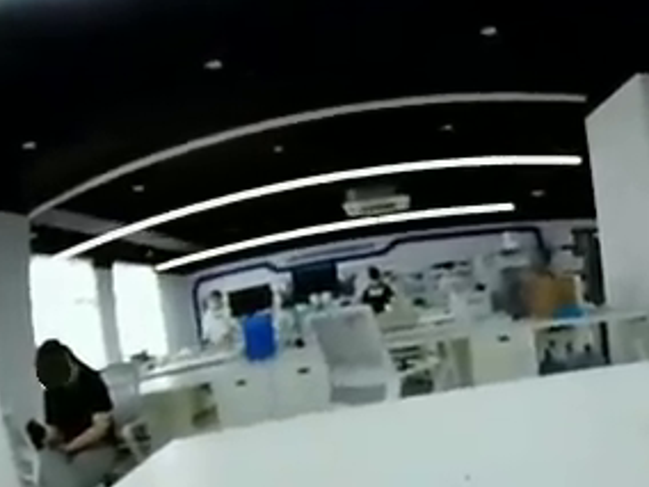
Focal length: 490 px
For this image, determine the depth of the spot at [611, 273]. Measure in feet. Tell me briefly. About 11.2 ft from the camera.
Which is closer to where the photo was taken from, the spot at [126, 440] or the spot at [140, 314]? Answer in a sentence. That's the spot at [126, 440].
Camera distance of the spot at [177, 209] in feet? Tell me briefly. 17.8 ft, roughly.
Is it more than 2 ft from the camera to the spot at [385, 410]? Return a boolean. true
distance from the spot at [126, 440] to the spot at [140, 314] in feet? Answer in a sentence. I'd say 12.4 ft.
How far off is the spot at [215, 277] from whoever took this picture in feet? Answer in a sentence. I'd say 19.7 ft.
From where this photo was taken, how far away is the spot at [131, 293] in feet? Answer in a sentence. I'd say 19.5 ft.
